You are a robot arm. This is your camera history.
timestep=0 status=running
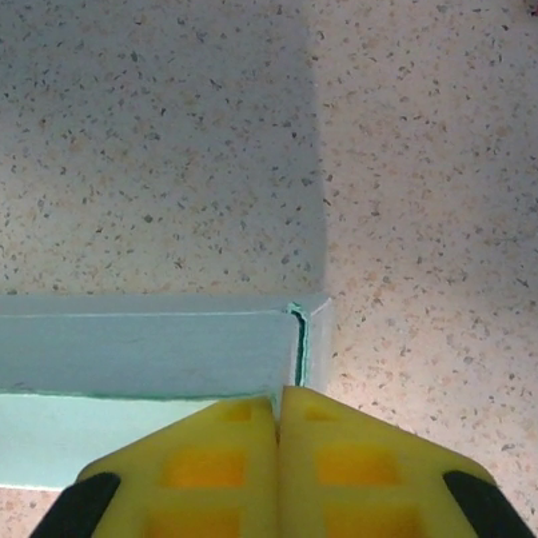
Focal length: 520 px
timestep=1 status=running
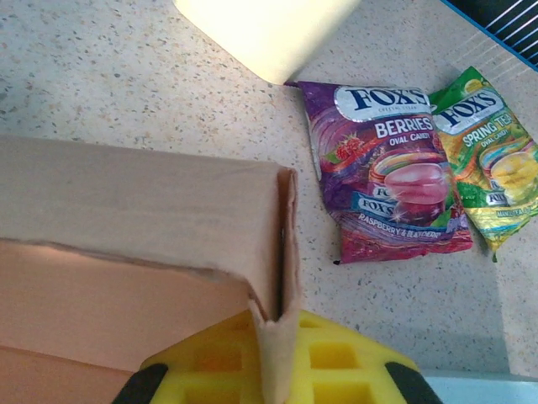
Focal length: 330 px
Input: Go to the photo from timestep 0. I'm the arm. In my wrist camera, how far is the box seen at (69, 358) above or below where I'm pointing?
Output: Up by 0.1cm.
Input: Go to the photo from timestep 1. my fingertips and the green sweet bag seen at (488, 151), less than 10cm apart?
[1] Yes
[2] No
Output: [2]
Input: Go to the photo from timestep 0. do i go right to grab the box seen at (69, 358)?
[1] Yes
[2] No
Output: [2]
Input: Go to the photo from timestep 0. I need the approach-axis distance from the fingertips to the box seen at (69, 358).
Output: 1.4cm.
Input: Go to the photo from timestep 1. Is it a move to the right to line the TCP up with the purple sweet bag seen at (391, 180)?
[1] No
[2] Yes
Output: [2]
